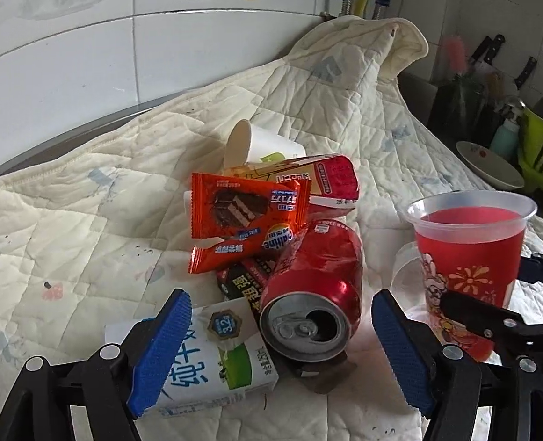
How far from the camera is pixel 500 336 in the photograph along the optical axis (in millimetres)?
99

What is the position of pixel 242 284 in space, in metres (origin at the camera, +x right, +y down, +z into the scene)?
(-0.025, 0.053, 0.235)

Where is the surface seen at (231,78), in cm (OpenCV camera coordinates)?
(-5.2, -18.3, 33.8)

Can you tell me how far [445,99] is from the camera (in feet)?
2.033

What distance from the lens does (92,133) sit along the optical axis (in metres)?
0.245

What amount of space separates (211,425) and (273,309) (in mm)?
101

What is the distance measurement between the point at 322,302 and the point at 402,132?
17.21 inches

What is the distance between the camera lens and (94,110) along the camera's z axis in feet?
0.831

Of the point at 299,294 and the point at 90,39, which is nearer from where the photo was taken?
the point at 299,294

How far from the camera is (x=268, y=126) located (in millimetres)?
389

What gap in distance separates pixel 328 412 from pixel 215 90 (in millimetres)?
353

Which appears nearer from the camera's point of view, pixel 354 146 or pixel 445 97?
pixel 354 146

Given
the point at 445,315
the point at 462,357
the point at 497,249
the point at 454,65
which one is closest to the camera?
the point at 462,357

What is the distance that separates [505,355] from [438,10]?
0.754 m

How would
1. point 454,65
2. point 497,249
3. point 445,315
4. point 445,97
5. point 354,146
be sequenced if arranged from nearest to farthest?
point 497,249 < point 445,315 < point 354,146 < point 454,65 < point 445,97

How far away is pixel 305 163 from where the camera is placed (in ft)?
0.960

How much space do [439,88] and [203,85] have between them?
1.976ft

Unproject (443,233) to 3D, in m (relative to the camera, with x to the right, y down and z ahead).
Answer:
(0.090, 0.007, 0.132)

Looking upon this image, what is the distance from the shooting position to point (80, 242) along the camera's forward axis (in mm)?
258

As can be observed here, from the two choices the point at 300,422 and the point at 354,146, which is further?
the point at 354,146

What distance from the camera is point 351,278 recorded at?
6.60 inches

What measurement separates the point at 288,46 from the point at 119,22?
285mm

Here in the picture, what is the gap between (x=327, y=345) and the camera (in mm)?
163
